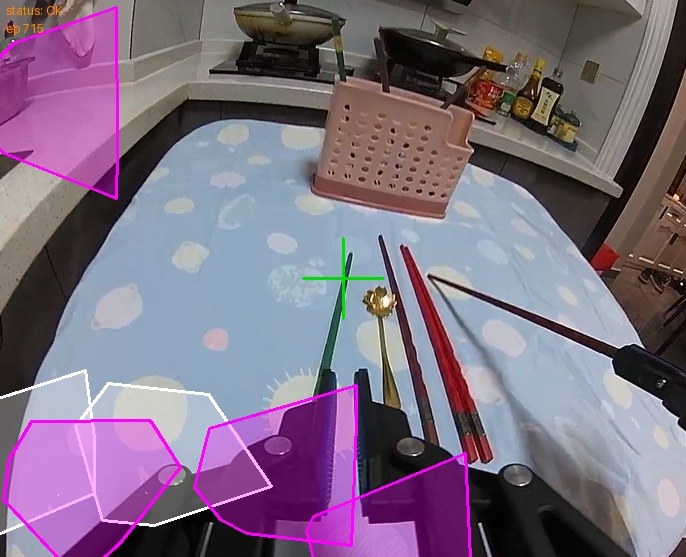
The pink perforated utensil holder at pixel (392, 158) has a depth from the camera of 15 inches.
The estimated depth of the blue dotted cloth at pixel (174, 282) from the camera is 10 inches.
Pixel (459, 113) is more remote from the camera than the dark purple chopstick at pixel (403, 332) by 5 inches.
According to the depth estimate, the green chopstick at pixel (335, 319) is 11 inches from the camera.
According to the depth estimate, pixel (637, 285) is 90 inches from the camera.
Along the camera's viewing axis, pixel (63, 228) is 11 inches out.
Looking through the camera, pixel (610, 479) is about 8 inches away.
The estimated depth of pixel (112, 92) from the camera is 19 inches.
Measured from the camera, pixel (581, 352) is 12 inches away.
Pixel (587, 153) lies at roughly 40 inches from the camera.
